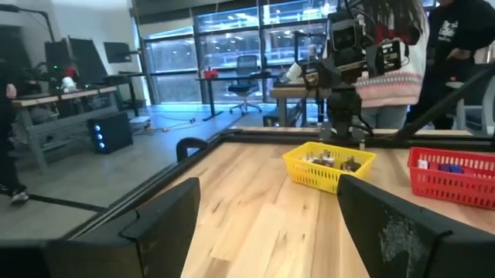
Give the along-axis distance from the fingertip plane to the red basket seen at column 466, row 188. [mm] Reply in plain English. For the fingertips to be even with the red basket, the arm must advance 249 millimetres.
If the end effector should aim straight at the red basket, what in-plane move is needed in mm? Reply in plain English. The end effector points straight at the red basket after shifting 334 millimetres to the right and 149 millimetres down.
